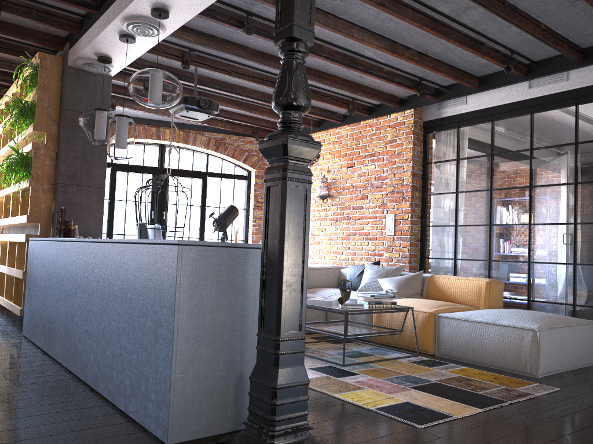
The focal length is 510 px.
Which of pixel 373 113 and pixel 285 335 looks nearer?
pixel 285 335

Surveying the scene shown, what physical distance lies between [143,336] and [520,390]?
233 centimetres

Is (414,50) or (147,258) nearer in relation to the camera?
(147,258)

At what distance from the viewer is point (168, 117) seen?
23.2 ft

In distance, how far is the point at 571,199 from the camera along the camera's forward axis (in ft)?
15.7

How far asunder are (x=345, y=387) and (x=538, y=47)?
3492 mm

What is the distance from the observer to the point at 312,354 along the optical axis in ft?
13.4

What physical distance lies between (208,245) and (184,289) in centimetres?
21

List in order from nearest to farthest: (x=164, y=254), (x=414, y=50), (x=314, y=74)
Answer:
(x=164, y=254)
(x=414, y=50)
(x=314, y=74)

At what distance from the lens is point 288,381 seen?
2010 millimetres

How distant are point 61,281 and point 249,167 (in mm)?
5045

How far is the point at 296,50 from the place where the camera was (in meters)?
2.11

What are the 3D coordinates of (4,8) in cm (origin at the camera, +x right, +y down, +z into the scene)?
(-230, -171, 404)

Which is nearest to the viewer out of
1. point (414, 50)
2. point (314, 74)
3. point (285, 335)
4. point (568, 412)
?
point (285, 335)

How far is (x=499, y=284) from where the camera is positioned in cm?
488

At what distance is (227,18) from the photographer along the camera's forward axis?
410 centimetres

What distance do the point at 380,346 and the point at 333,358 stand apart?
0.65 meters

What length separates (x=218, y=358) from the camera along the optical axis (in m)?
2.21

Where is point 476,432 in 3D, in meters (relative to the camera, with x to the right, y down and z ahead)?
(0.85, 0.97, 2.41)

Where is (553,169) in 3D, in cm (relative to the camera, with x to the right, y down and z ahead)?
(247, -54, 493)

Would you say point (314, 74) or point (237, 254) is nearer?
point (237, 254)

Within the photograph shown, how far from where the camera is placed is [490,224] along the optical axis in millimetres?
5409

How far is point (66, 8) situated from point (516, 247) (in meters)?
4.66
